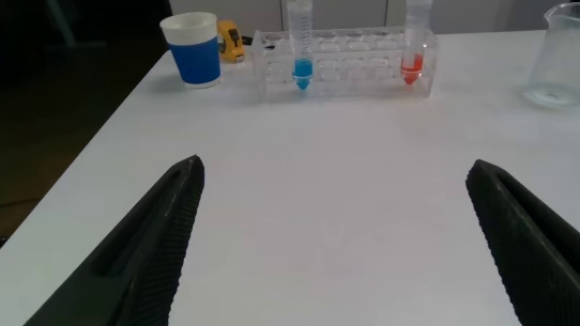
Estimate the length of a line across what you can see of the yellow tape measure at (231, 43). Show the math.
Real span ≈ 6.4 cm
Edges: (230, 21), (232, 61)
Span in the image = √((232 - 230)² + (61 - 21)²) = 40 px
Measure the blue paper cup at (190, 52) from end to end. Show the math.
Real span ≈ 10.6 cm
Edges: (188, 13), (193, 87)
Span in the image = √((193 - 188)² + (87 - 13)²) = 74 px
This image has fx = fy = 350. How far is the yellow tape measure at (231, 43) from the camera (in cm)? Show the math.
Distance from the camera = focal length × real span / span in the image = 350 × 6.4 / 40 = 56.0 cm
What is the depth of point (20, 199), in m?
1.483
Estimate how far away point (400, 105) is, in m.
0.453
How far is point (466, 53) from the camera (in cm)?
57.2
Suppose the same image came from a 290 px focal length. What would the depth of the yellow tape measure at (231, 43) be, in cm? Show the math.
Distance from the camera = focal length × real span / span in the image = 290 × 6.4 / 40 = 46.4 cm
